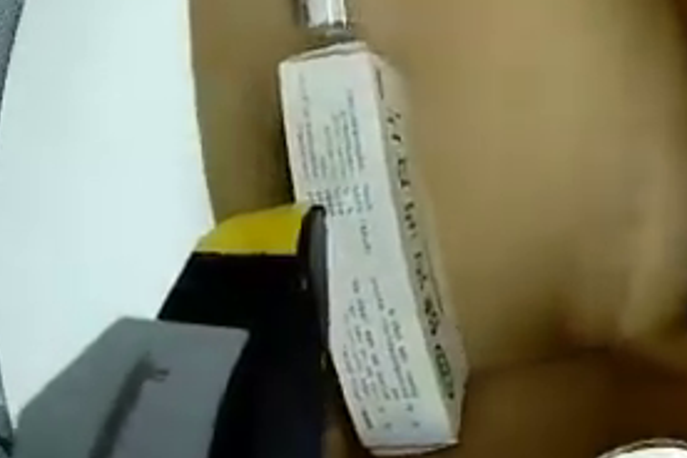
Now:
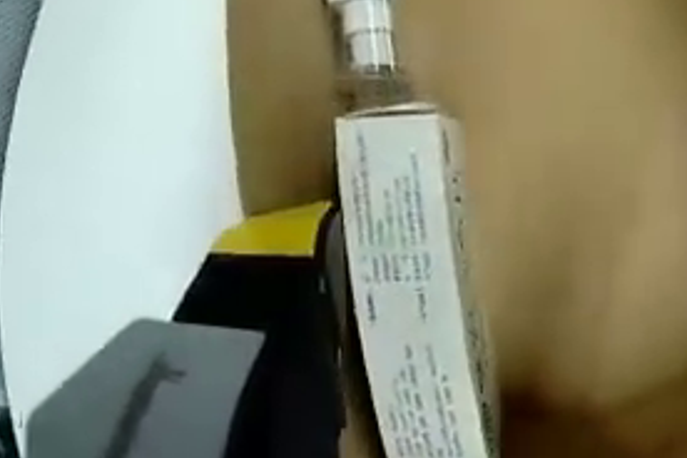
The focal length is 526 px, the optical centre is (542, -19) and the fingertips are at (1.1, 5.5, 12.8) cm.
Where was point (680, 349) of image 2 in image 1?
[639, 301]
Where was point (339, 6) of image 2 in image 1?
out of view
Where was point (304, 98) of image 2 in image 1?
[265, 63]
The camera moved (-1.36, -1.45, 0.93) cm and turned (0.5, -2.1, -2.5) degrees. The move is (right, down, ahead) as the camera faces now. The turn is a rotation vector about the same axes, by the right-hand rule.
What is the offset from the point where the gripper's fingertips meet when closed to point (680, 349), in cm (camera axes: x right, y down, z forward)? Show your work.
Match in image 1: (639, 301)
Lens distortion: too large to triangulate
Depth ≈ 15.6 cm
Right of the camera ≈ 5.2 cm
Down from the camera ≈ 13.8 cm
From the fingertips = (right, down, depth) − fingertips = (5.2, 13.8, 15.6) − (1.1, 5.5, 12.8) = (4.1, 8.3, 2.8) cm
Is that point where the fingertips would close? no
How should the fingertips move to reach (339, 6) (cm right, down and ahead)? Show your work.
Match in image 1: out of view, so can't triangulate
Depth ≈ 17.4 cm
Right of the camera ≈ -7.1 cm
Down from the camera ≈ 0.9 cm
From the fingertips = (right, down, depth) − fingertips = (-7.1, 0.9, 17.4) − (1.1, 5.5, 12.8) = (-8.2, -4.6, 4.6) cm
Is that point where the fingertips would close? no
